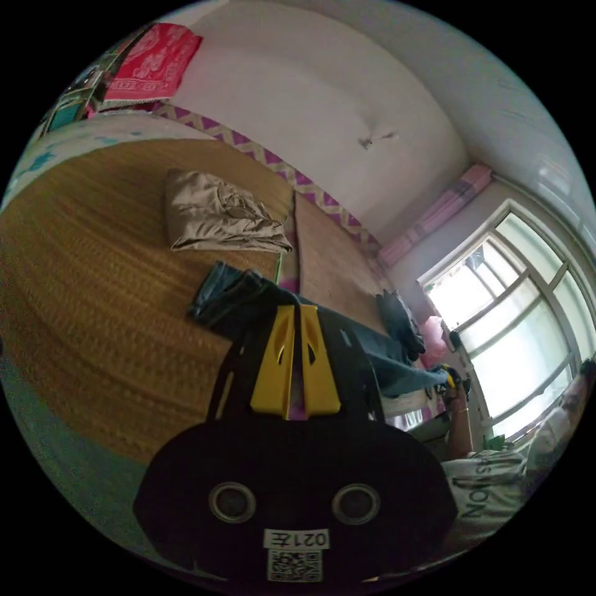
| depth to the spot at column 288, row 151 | 132 centimeters. |
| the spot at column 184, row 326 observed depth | 25 centimeters. |
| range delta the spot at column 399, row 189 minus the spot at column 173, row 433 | 141 centimeters. |
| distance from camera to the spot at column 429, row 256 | 162 centimeters. |
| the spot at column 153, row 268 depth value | 26 centimeters. |
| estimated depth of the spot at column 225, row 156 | 89 centimeters. |
